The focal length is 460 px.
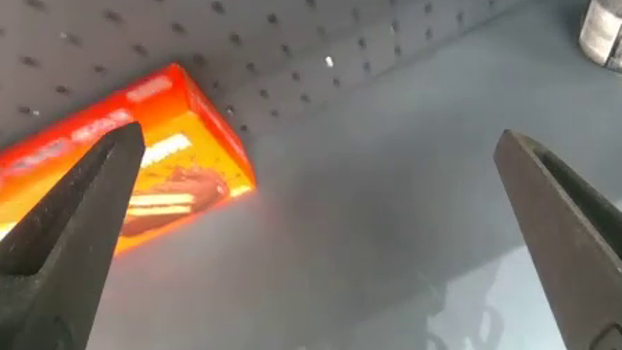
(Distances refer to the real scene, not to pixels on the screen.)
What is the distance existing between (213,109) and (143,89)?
5.2cm

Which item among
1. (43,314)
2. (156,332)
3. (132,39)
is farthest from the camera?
(156,332)

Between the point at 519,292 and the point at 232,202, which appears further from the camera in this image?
the point at 232,202

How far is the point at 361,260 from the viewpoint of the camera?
284 mm

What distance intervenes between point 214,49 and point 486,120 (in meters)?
0.183

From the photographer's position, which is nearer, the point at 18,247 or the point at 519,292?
the point at 18,247

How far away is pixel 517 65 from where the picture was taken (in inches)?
12.72

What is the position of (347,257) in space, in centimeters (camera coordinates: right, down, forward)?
(2.2, 5.1, 28.7)

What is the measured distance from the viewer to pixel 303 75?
31.6 cm

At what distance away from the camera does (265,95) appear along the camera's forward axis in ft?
1.039

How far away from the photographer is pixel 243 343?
0.277 metres

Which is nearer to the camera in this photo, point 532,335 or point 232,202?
point 532,335

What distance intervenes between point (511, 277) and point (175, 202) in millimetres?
209

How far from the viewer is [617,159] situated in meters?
0.279

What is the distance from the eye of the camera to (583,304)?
0.307ft

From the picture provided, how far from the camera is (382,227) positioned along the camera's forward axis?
0.954 ft

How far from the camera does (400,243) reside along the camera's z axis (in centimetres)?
28.3

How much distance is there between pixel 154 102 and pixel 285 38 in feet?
0.298

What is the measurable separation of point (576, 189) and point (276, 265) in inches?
8.54

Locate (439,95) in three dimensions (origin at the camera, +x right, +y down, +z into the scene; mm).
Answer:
(90, -57, 327)

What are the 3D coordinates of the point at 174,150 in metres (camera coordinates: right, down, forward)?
(-0.079, -0.014, 0.260)

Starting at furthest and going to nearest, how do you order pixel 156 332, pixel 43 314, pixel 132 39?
pixel 156 332
pixel 132 39
pixel 43 314

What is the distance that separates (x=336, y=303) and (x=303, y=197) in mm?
75
